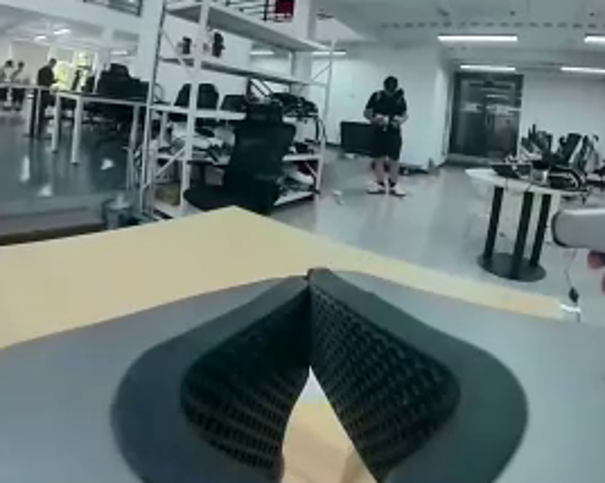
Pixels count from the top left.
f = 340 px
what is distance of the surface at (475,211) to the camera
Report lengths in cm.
Maybe 400.0 cm.
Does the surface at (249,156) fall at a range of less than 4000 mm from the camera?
Yes.
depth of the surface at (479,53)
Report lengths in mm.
4494 mm from the camera.
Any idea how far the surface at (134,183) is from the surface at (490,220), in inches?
My estimate is 114.4 in.
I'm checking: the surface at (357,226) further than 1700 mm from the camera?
Yes.
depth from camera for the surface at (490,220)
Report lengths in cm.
That's 265.7 cm.
